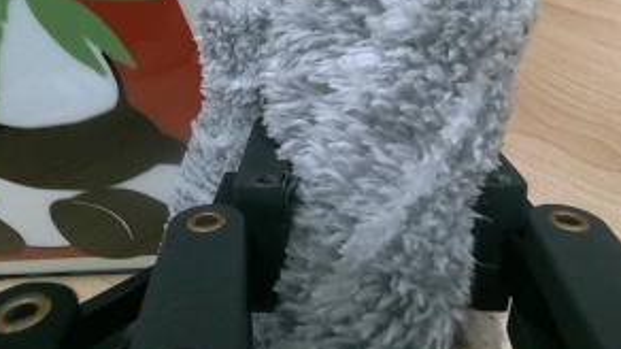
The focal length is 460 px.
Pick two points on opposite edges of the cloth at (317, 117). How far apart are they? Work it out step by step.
Real size ≈ 5.8 cm
Opposite edges: (202, 110), (502, 129)
Size in pixels = √((502 - 202)² + (129 - 110)²) = 301 px
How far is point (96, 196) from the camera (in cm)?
14.9
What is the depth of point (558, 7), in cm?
20.6
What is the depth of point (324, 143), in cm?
7.5
